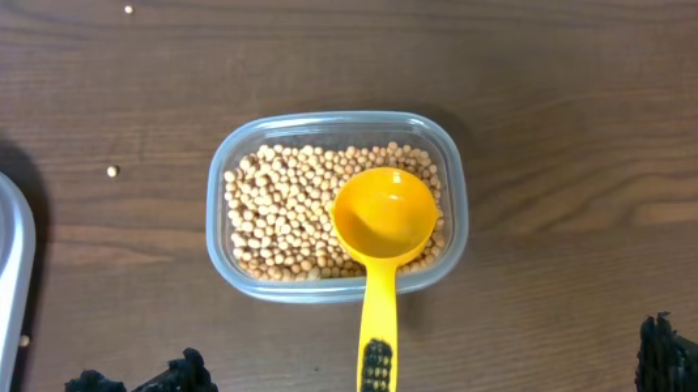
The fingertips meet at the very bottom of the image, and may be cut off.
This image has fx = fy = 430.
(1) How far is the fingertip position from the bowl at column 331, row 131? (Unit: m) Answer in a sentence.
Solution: The bowl at column 331, row 131 is located 0.218 m from the end effector's fingertips.
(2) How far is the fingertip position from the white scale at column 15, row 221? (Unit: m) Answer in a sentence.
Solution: The white scale at column 15, row 221 is located 0.347 m from the end effector's fingertips.
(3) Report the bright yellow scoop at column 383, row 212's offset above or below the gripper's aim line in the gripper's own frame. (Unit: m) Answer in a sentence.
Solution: For the arm to point straight at the bright yellow scoop at column 383, row 212, its up/down shift in the gripper's own frame is 0.035 m down.
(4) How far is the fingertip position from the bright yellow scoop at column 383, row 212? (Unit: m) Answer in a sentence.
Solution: The bright yellow scoop at column 383, row 212 is located 0.188 m from the end effector's fingertips.
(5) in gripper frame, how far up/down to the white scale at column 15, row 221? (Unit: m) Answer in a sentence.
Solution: In the gripper frame, the vertical correction needed to align with the white scale at column 15, row 221 is 0.048 m down.
